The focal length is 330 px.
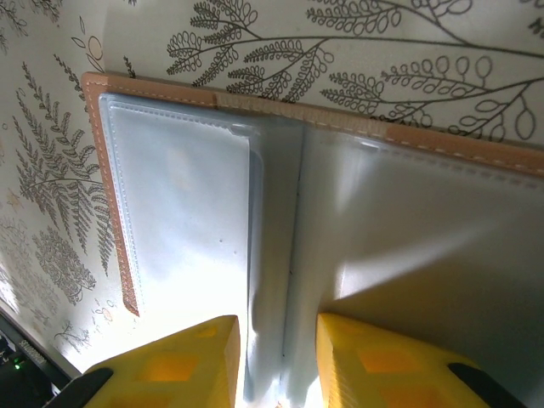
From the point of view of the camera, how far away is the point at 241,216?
80mm

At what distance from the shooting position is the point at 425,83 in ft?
0.198

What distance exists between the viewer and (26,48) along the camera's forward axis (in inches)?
5.27

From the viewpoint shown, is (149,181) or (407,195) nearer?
(407,195)

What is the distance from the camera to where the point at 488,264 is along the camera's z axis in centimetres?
6.1

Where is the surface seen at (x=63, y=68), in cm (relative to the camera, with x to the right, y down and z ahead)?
(-8.0, -5.1, 12.4)

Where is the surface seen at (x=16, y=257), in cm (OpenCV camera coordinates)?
(-19.8, 4.1, 25.1)

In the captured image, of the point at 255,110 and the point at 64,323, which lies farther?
the point at 64,323

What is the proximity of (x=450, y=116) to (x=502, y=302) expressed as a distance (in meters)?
0.036

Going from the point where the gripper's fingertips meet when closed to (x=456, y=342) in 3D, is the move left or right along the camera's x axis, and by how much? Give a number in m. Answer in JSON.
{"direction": "right", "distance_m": 0.038}

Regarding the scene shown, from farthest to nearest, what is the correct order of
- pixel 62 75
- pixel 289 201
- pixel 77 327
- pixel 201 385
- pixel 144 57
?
1. pixel 77 327
2. pixel 62 75
3. pixel 144 57
4. pixel 289 201
5. pixel 201 385

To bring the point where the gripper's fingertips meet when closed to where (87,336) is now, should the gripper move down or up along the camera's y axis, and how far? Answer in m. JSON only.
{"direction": "down", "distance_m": 0.055}

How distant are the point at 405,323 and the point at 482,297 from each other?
1.8cm

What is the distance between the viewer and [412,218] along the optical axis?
6.6cm

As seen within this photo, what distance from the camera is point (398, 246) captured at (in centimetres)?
6.9

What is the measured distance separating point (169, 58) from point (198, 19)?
15 millimetres

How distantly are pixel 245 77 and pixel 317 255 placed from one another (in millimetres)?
47

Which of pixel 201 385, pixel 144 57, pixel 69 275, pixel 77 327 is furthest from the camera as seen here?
pixel 77 327

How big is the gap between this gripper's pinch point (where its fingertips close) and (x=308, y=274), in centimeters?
2.1

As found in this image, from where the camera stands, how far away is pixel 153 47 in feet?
0.310

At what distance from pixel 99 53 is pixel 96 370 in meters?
0.097

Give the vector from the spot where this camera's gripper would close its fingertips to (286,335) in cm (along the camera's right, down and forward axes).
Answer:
(0.2, 0.3, 0.4)

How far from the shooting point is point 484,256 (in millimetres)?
61

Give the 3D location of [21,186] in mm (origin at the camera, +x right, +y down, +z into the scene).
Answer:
(-148, -10, 192)

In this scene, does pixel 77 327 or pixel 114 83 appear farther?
pixel 77 327

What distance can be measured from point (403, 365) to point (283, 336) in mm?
39

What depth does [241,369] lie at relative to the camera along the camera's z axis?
0.101 m
